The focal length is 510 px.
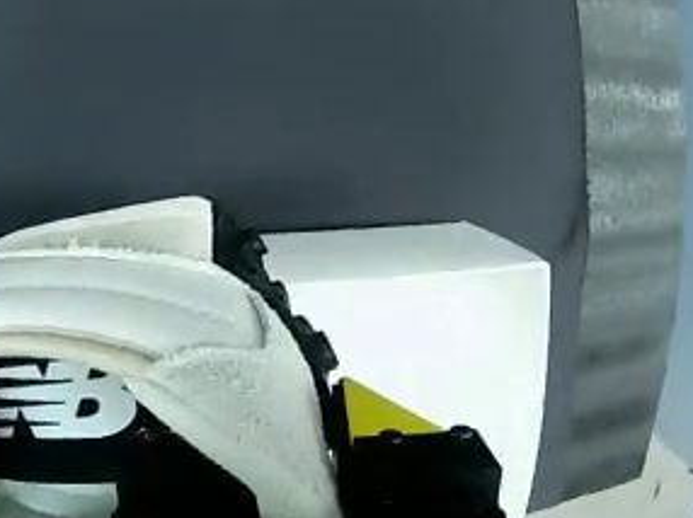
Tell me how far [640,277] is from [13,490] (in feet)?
1.596

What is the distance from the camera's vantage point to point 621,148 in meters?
0.396

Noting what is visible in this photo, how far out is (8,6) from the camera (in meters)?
0.317

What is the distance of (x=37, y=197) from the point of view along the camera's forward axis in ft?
1.168

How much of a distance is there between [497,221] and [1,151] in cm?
41.1

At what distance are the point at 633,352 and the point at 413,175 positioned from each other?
11.43 inches

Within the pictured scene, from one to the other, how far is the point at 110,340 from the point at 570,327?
16.72 inches

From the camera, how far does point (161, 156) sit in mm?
360

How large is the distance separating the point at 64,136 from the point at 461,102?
0.313 metres

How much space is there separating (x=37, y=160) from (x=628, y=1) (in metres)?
0.530

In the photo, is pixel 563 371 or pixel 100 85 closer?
pixel 100 85

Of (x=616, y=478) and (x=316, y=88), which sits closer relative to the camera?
(x=316, y=88)

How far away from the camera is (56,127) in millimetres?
346

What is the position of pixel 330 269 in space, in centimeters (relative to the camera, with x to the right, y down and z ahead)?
(-0.8, 0.6, 26.8)

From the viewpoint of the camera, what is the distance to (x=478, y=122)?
14.90 inches

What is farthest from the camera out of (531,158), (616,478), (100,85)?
(616,478)

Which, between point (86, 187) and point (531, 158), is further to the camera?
point (531, 158)

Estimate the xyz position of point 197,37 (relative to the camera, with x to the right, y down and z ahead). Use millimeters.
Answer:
(-111, -163, 343)

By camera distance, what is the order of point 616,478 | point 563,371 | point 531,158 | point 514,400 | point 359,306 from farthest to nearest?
point 616,478 > point 563,371 > point 531,158 > point 514,400 > point 359,306

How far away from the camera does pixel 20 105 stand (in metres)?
0.338

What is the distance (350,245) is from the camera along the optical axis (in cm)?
33.0

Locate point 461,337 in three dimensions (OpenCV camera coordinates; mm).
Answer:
(60, 42, 264)

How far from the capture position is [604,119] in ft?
1.275
